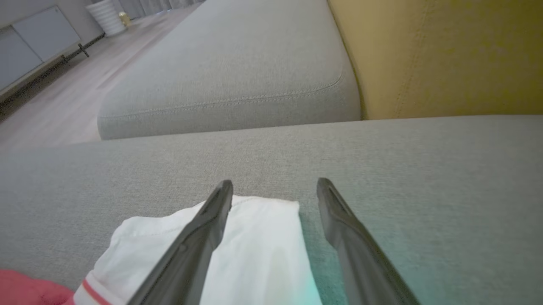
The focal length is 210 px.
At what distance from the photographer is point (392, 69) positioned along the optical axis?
0.961ft

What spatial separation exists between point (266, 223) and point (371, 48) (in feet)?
1.160

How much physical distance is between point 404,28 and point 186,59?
0.405m

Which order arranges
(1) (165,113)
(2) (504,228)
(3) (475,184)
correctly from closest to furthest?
(2) (504,228) < (3) (475,184) < (1) (165,113)

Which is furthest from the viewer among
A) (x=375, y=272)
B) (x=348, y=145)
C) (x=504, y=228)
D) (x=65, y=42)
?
(x=65, y=42)

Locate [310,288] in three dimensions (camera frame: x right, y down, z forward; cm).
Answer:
(1.8, 5.6, 9.8)

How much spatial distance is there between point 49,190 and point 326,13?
688 millimetres

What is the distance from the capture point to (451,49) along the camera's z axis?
0.229m

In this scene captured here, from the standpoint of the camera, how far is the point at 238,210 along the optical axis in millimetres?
143

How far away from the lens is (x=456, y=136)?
0.621 ft

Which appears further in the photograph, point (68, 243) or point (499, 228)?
point (68, 243)

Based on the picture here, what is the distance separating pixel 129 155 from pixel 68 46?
276.6 centimetres

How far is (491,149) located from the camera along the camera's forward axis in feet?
0.557

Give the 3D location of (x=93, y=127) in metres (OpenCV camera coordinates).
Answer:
(-0.959, -0.227, 1.096)

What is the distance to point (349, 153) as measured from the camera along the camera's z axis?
7.42 inches

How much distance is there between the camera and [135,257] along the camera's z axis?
12.8 cm

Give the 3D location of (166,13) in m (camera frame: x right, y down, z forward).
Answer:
(-1.493, -2.223, 2.894)

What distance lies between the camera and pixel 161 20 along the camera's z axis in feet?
8.540

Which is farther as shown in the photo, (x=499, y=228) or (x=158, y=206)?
(x=158, y=206)

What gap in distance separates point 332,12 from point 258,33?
33.8cm

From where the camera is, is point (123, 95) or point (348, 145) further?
point (123, 95)

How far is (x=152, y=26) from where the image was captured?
2.513 metres

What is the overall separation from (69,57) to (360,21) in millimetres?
3205
